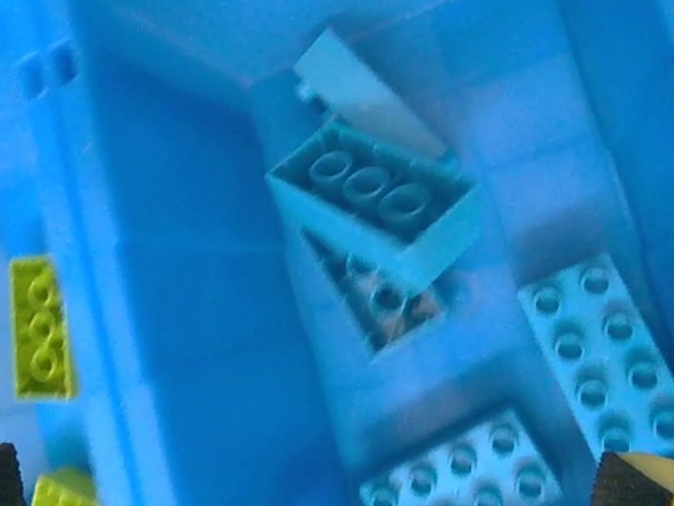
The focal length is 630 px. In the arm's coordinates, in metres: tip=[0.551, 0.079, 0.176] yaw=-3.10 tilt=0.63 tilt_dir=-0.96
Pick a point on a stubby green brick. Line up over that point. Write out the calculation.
Stubby green brick: pixel (42, 349)
Spot straight below the gripper: (450, 364)
Gap right in the picture ≈ -0.175 m
Gap up in the picture ≈ 0.000 m
Picture right, in the arm's axes = (cos(yaw), sin(yaw)) = (cos(-3.10), sin(-3.10)) = (-0.999, -0.042)
Picture up, in the arm's axes = (-sin(yaw), cos(yaw)) = (0.042, -0.999)
Move = gap right * picture right + gap up * picture up = -0.175 * (-0.999, -0.042) + 0.000 * (0.042, -0.999) = (0.175, 0.007) m
New position = tip + move = (0.551, 0.079) + (0.175, 0.007) = (0.726, 0.086) m
Distance to move = sqrt(0.175^2 + 0.007^2) = 0.175 m
Already lined up (within 0.02 m)? 0.175 >= 0.02, so no
